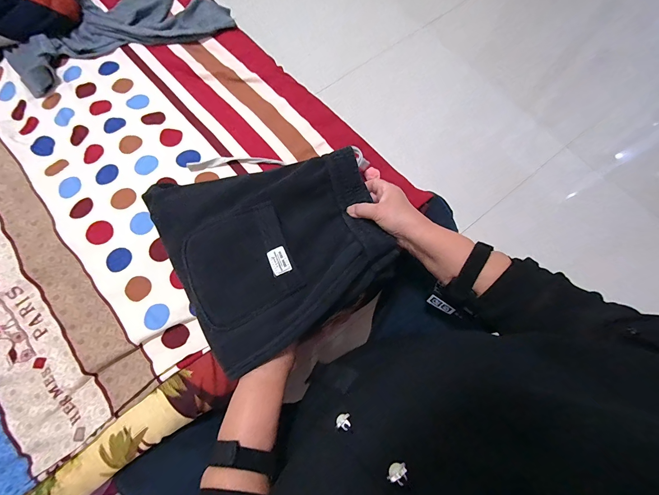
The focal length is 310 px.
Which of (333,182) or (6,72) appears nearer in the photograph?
(333,182)

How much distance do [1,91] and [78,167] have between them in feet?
0.911

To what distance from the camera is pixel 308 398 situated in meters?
0.421

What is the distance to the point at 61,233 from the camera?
19.17 inches

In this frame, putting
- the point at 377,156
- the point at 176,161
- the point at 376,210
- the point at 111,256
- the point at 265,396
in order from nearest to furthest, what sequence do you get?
the point at 265,396 < the point at 376,210 < the point at 111,256 < the point at 176,161 < the point at 377,156

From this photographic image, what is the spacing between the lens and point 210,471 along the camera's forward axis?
32.0cm

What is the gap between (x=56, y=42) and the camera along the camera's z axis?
2.069 feet

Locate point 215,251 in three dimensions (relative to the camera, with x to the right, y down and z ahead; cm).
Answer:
(-15.0, 0.5, 39.7)

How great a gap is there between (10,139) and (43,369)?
1.407 ft

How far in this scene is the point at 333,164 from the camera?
44.5 centimetres

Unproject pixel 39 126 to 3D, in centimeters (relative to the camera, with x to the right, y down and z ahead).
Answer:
(-55.2, -22.9, 56.8)

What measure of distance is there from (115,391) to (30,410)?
0.384 feet

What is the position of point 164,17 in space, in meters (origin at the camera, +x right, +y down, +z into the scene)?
(-0.350, -0.485, 0.646)

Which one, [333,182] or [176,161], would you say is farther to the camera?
[176,161]

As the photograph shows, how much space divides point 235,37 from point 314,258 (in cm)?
51.7

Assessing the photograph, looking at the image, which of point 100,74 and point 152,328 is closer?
point 152,328

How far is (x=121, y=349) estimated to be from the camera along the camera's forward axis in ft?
1.449

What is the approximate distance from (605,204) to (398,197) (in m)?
1.301

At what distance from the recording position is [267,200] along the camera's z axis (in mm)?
417

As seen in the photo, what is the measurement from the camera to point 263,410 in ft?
1.179

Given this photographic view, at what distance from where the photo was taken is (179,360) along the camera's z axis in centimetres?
44.9

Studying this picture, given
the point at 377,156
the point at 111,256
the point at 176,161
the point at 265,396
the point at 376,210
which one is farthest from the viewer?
the point at 377,156

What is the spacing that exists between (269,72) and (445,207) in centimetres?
44.1
